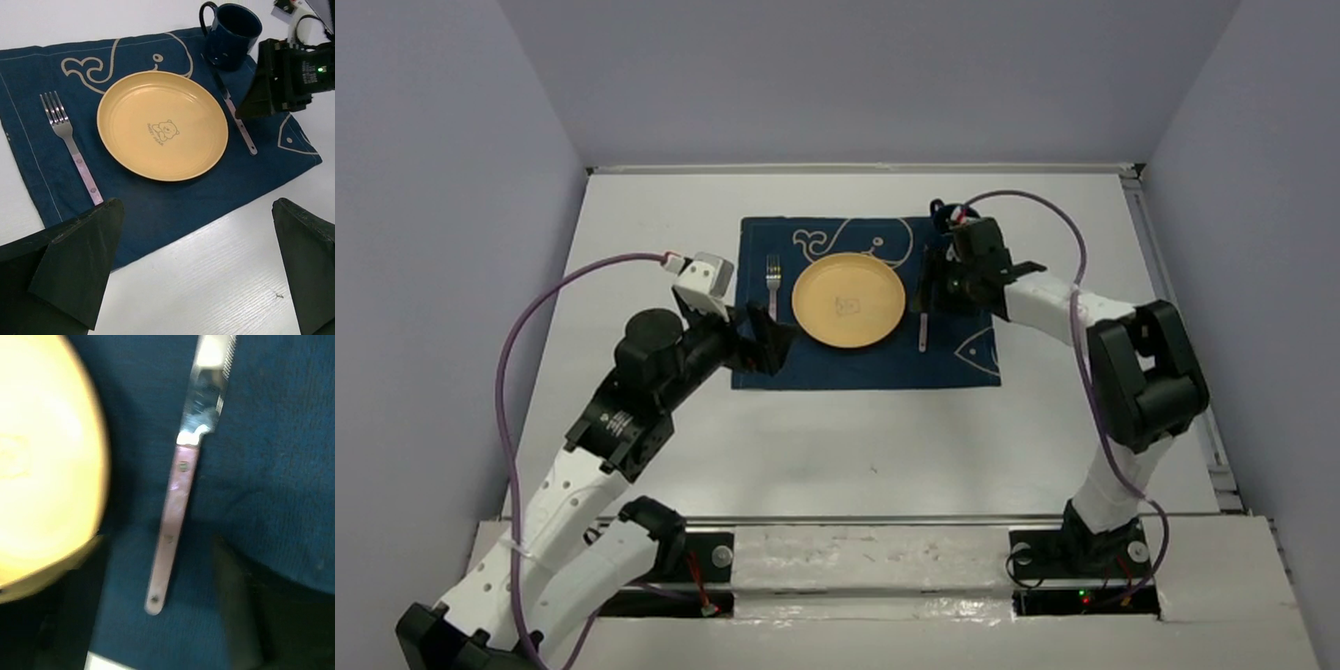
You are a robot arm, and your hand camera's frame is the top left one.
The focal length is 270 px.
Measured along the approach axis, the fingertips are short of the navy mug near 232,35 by 39.0 cm.
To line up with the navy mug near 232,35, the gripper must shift right.
